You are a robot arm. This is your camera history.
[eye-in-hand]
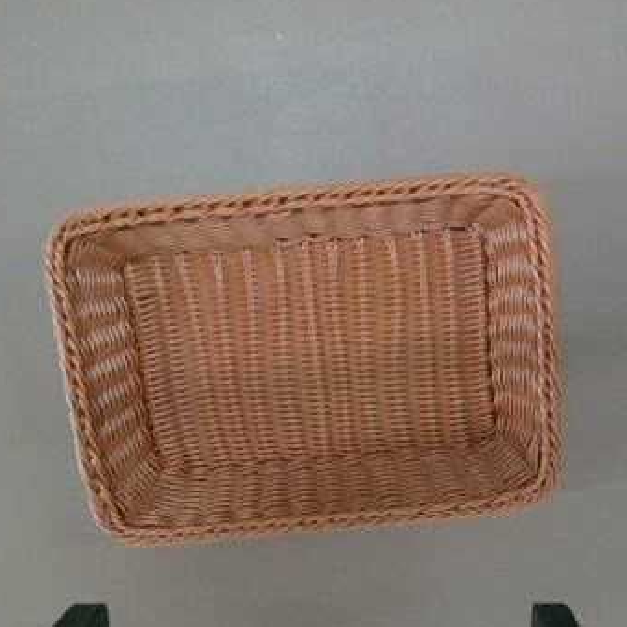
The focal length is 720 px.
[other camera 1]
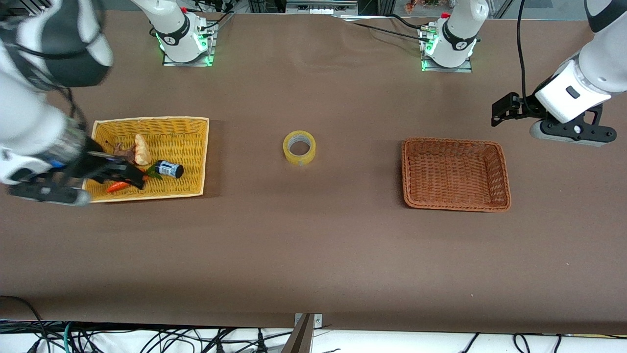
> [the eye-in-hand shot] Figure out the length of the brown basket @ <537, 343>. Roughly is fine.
Around 0.34 m, longest side.
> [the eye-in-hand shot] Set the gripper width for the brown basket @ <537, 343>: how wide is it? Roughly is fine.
roughly 0.24 m
